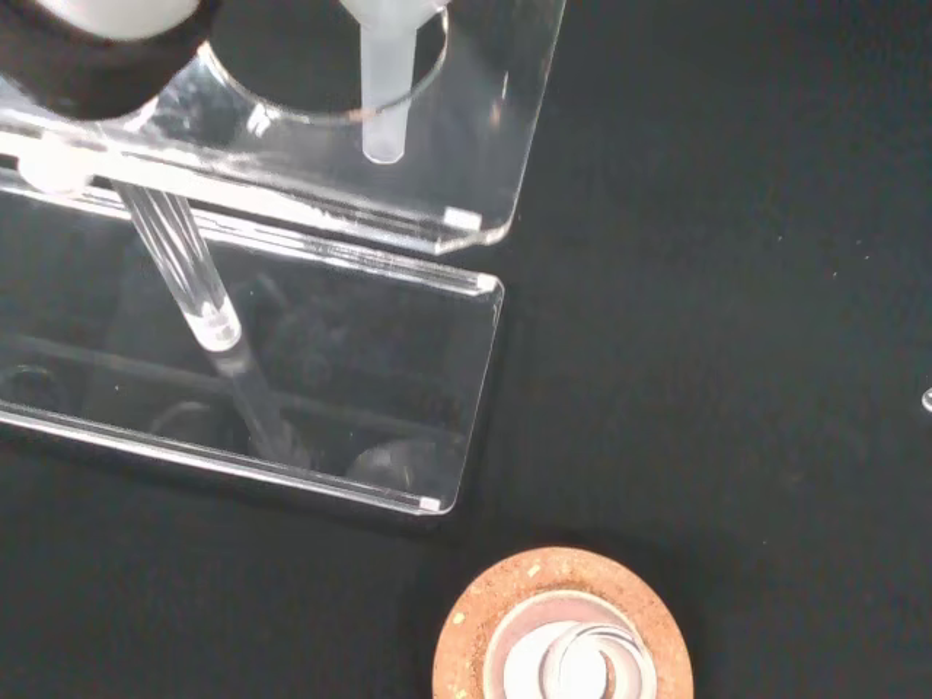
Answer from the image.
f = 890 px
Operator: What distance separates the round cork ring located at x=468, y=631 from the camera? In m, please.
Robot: Approximately 0.273m
